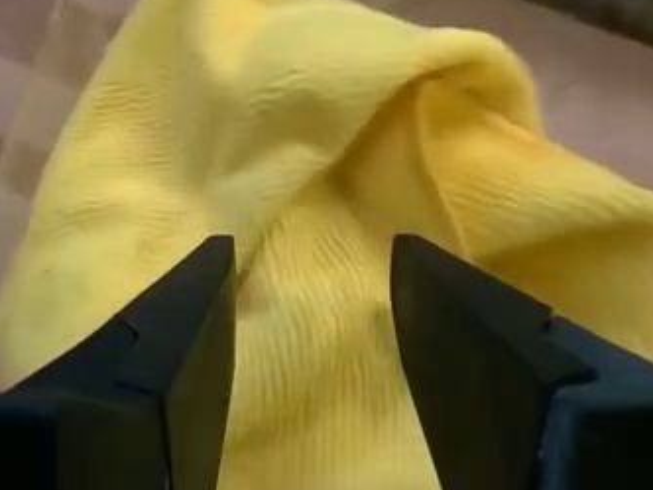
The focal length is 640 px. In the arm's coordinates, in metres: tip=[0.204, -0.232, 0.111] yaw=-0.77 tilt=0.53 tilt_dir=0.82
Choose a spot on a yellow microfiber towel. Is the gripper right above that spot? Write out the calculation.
Yellow microfiber towel: pixel (303, 124)
Where the gripper would land: (295, 264)
Gap right in the image ≈ -0.001 m
Gap up in the image ≈ 0.031 m
Image right, in the arm's axes = (cos(yaw), sin(yaw)) = (cos(-0.77), sin(-0.77)) = (0.718, -0.696)
Image up, in the arm's axes = (-sin(yaw), cos(yaw)) = (0.696, 0.718)
Move = gap right × image right + gap up × image up = -0.001 × (0.718, -0.696) + 0.031 × (0.696, 0.718) = (0.021, 0.023) m
Goal = tip + move = (0.204, -0.232) + (0.021, 0.023) = (0.225, -0.209) m
Distance to move = √(0.021² + 0.023²) = 0.031 m
Lined up (within 0.02 m)? 0.031 ≥ 0.02, so no
